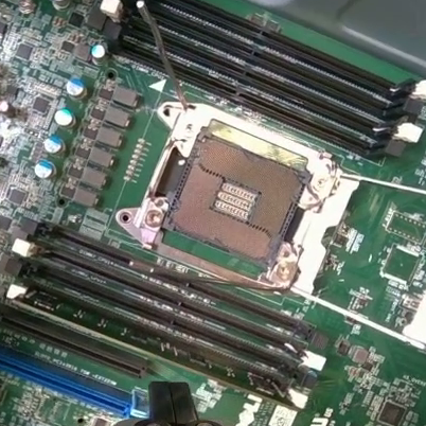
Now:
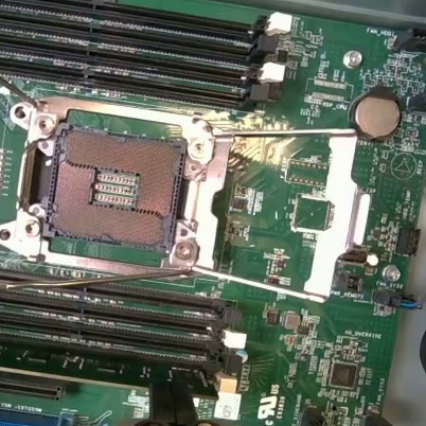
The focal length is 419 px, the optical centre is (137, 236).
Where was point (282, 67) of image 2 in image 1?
[419, 130]
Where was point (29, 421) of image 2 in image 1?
[105, 390]
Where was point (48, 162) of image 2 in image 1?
[181, 162]
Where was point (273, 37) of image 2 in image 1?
[417, 101]
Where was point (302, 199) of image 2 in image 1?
[396, 249]
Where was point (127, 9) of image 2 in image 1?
[289, 41]
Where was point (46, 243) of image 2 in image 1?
[161, 234]
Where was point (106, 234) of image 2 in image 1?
[217, 239]
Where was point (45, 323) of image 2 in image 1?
[140, 306]
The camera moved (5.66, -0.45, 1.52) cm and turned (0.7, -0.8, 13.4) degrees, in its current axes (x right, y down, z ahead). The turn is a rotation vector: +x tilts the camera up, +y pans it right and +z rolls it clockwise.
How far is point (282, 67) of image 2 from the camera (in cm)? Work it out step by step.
In image 1: (419, 130)
Lens distortion: small
Without the rotation = (419, 130) rotated by (-0.7, 0.8, -13.4) degrees = (394, 71)
Disparity in x = 394 - 282 = 112 px
Pixels from centre = 394 - 137 = 257 px
Depth = (focal length * move right - pixels from centre * move ahead) / disparity = (419 * 5.66 - 257 * 1.52) / 112 = (2371.54 - 390.64) / 112 = 1980.9 / 112 = 17.7 cm
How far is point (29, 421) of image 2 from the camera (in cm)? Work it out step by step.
In image 1: (105, 390)
Lens distortion: small
Without the rotation = (105, 390) rotated by (-0.7, 0.8, -13.4) degrees = (148, 398)
Disparity in x = 148 - 29 = 119 px
Pixels from centre = 148 - 137 = 11 px
Depth = (focal length * move right - pixels from centre * move ahead) / disparity = (419 * 5.66 - 11 * 1.52) / 119 = (2371.54 - 16.72) / 119 = 2354.82 / 119 = 19.8 cm
